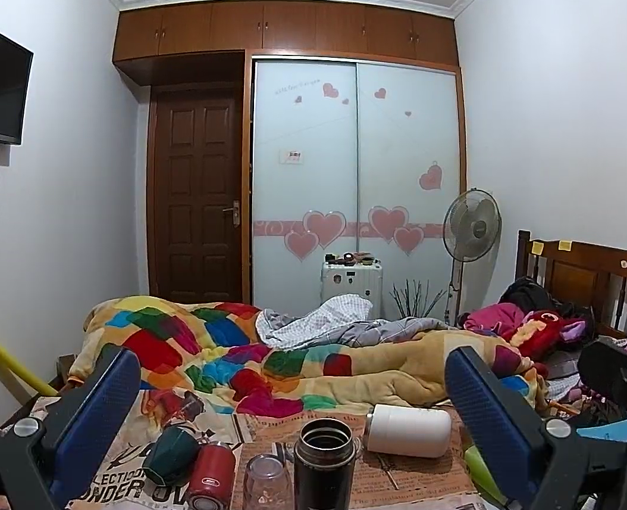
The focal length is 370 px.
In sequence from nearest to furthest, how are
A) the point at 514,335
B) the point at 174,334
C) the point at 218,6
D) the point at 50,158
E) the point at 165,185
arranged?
the point at 174,334 → the point at 514,335 → the point at 50,158 → the point at 218,6 → the point at 165,185

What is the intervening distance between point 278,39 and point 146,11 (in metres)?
1.066

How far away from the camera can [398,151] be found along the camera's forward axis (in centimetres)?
244.8

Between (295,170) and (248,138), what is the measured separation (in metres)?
0.382

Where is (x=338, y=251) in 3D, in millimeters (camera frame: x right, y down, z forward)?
(169, -23, 2505)

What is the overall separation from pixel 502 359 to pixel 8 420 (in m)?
1.947

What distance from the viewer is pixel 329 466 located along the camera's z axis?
31.0 centimetres

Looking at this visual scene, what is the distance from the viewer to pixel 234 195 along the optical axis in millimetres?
3004

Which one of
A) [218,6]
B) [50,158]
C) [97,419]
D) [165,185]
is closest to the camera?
[97,419]

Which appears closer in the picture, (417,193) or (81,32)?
(81,32)

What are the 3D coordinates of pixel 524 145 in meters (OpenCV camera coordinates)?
(1.196, -0.602, 1.749)

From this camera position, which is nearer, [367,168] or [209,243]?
[367,168]

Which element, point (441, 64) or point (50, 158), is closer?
point (50, 158)

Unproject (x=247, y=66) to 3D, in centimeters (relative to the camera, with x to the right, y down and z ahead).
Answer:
(-43.9, -129.4, 225.1)

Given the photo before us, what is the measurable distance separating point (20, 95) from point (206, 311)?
4.225ft

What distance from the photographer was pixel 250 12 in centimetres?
218.9

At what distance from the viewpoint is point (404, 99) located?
2401 millimetres

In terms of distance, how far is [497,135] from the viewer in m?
2.026

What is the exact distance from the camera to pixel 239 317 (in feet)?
4.443

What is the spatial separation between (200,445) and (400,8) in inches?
115.72

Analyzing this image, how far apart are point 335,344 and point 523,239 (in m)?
1.262

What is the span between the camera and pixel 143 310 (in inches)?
44.36

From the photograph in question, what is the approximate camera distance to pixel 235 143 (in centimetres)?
294.9
